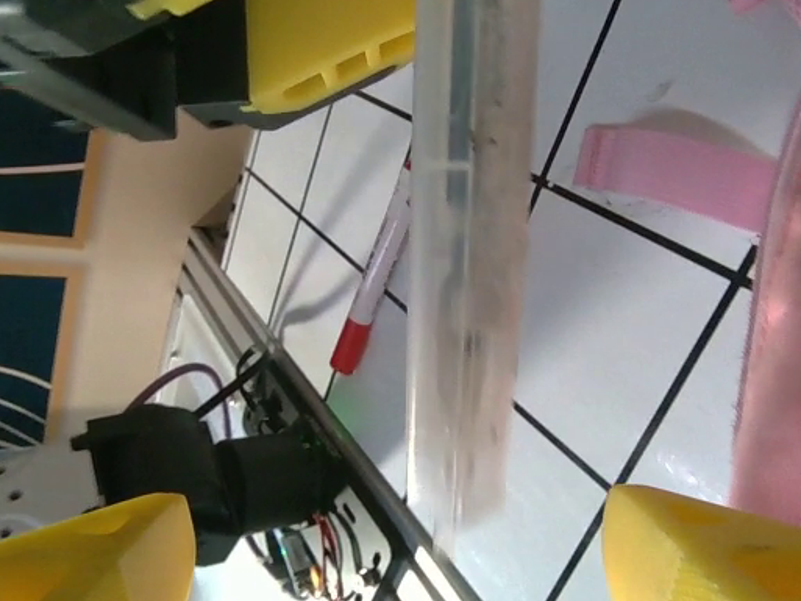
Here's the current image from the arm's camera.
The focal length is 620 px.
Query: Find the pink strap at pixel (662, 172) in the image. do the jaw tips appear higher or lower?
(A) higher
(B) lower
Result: B
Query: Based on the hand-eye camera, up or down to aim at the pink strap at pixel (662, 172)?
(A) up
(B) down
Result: A
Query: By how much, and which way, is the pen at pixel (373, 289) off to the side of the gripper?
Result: left 0.007m
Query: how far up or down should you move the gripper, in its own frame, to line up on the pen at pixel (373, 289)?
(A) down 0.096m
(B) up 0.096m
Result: A
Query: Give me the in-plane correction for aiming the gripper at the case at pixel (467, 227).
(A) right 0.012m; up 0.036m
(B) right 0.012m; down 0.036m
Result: A
